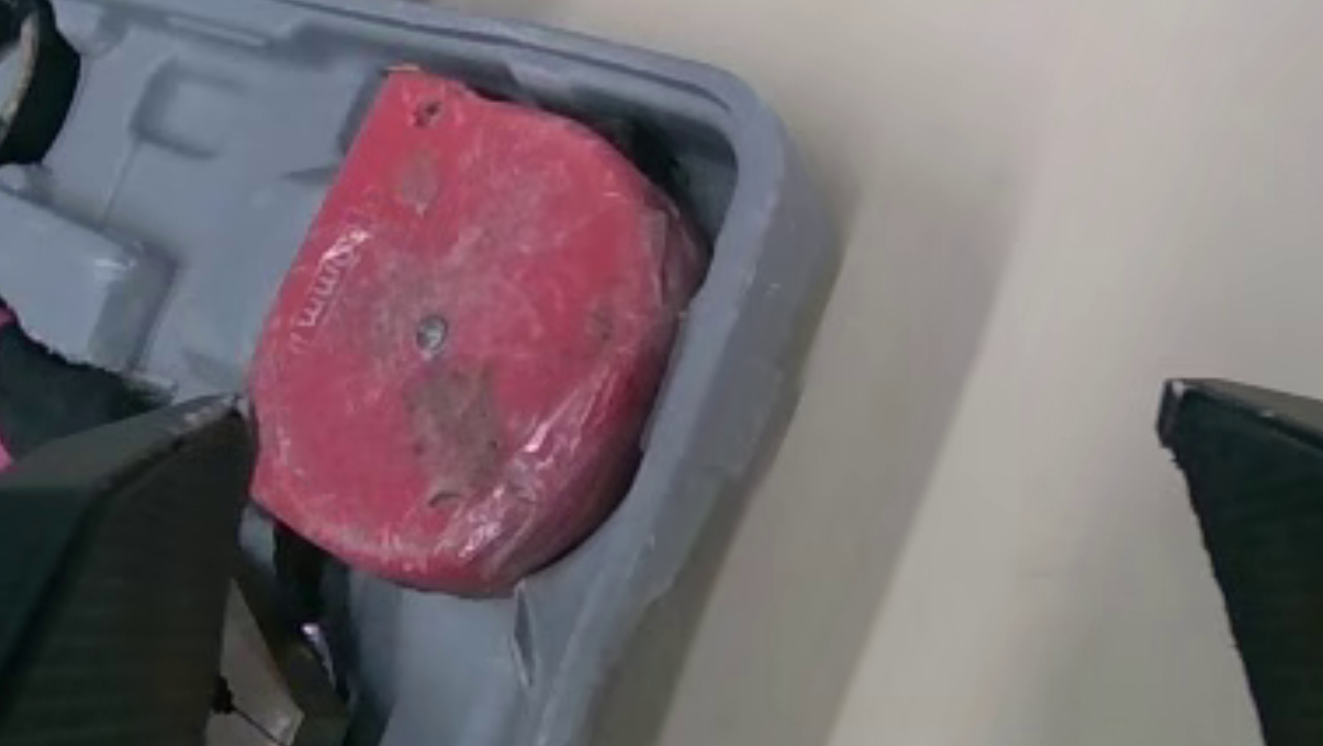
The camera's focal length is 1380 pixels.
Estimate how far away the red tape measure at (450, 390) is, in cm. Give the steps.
Real size ≈ 5.8 cm
Endpoints: (385, 580), (547, 110)
Apparent size = √((547 - 385)² + (580 - 110)²) = 497 px
Distance from the camera = focal length × real size / apparent size = 1380 × 5.8 / 497 = 16.1 cm
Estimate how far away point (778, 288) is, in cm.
14.9
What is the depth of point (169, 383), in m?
0.205
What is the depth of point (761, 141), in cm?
14.7
